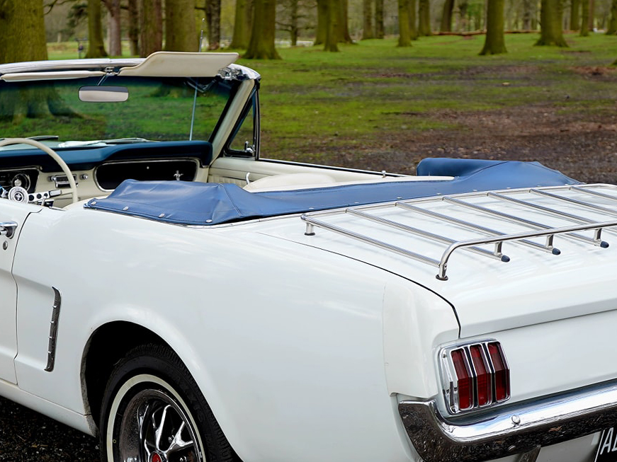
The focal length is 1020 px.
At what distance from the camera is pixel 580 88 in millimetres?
21593

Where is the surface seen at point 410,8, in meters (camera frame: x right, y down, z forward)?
(4.22, -9.21, 43.00)

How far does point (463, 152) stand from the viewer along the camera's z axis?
12.8 metres

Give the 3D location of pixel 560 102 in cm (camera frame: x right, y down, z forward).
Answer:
(470, -240, 1935)

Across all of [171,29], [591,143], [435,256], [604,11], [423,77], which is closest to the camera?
[435,256]

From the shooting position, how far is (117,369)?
311cm

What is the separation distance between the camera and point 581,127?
15.4m

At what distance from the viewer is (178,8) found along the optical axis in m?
19.3

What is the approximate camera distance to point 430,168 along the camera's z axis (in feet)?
14.5

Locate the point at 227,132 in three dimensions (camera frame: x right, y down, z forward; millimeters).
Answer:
(-396, -477, 4971)

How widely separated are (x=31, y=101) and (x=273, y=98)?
1583cm

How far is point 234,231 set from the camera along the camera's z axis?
9.47 ft

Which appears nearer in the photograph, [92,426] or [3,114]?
[92,426]

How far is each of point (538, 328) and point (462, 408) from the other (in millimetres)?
324

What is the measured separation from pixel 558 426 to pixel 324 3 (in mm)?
36460

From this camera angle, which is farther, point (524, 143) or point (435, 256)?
point (524, 143)

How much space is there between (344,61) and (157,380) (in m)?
30.0

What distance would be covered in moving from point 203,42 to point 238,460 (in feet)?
130

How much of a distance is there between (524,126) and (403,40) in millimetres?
25464

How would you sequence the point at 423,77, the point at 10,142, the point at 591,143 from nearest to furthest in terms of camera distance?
the point at 10,142 < the point at 591,143 < the point at 423,77

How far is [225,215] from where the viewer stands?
119 inches

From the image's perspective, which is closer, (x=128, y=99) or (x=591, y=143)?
(x=128, y=99)

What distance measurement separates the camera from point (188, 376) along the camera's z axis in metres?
2.84
